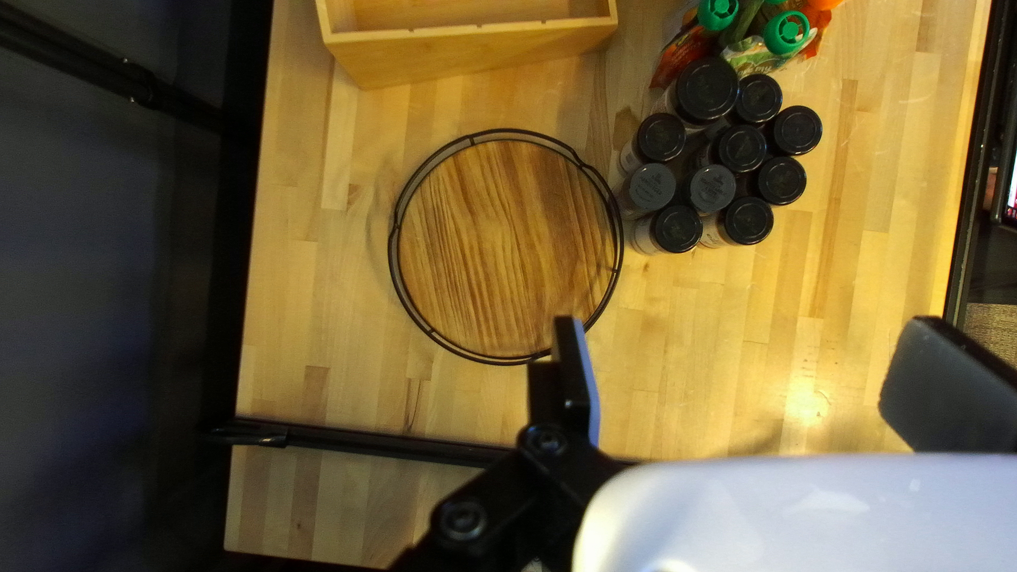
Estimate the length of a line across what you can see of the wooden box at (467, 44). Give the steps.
True span: about 27.2 cm
Edges: (325, 44), (603, 44)
Apparent span = 603 - 325 = 278 px
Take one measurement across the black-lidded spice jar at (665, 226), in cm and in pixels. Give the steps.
True span: about 3.9 cm
Edges: (664, 209), (668, 252)
Apparent span = sqrt((668 - 664)^2 + (252 - 209)^2) = 43 px
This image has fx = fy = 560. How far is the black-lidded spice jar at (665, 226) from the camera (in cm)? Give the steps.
Distance = focal length * true span / apparent span = 560 * 3.9 / 43 = 50.8 cm
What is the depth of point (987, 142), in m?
0.59
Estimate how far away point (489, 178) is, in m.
0.58
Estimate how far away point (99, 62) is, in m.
0.58
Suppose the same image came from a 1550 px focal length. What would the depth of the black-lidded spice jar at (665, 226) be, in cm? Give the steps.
Distance = focal length * true span / apparent span = 1550 * 3.9 / 43 = 140.6 cm
